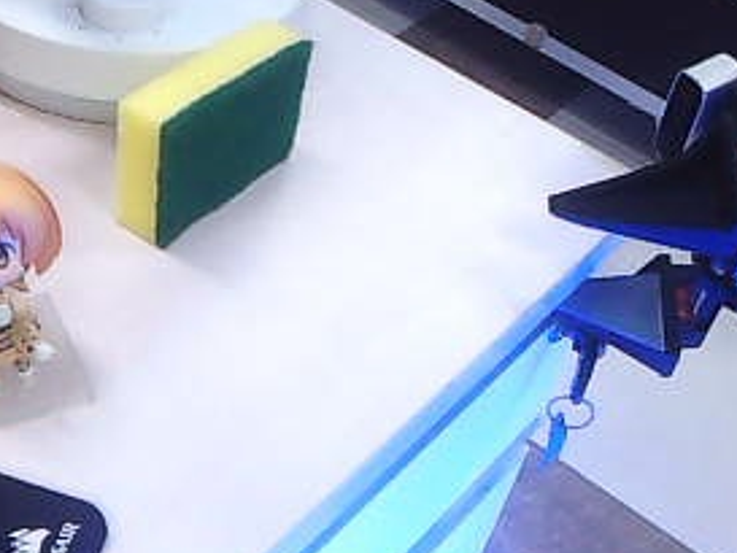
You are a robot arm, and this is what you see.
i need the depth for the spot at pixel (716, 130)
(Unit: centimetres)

The depth is 56.3 centimetres.

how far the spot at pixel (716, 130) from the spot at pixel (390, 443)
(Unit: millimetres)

Around 206 millimetres.

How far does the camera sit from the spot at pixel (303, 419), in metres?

It's roughly 0.500 metres from the lens.

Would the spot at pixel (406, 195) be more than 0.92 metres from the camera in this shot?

Nope

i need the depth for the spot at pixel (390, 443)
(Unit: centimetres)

Its depth is about 50.2 centimetres.

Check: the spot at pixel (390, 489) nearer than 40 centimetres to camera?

Nope

